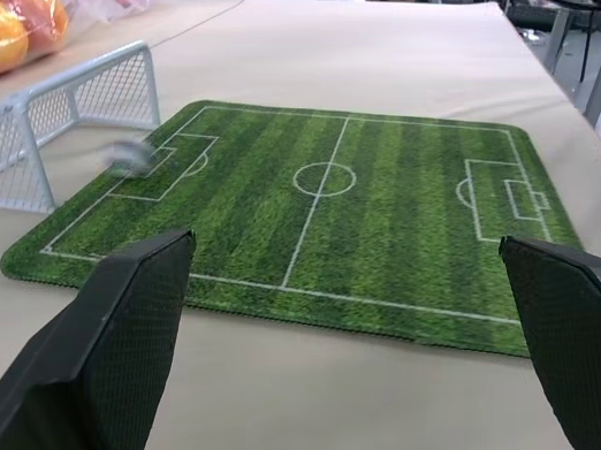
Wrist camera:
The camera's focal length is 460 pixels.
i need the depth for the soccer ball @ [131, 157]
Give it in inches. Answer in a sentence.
Its depth is about 9.8 inches.
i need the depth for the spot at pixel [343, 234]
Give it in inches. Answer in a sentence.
Its depth is about 7.7 inches.
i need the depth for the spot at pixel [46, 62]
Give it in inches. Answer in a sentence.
Its depth is about 17.5 inches.
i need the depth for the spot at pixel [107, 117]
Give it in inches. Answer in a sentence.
Its depth is about 12.2 inches.
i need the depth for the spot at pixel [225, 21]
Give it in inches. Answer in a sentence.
Its depth is about 23.4 inches.
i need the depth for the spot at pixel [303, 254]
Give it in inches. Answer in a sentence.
Its depth is about 7.3 inches.
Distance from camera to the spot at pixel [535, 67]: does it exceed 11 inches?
Yes.
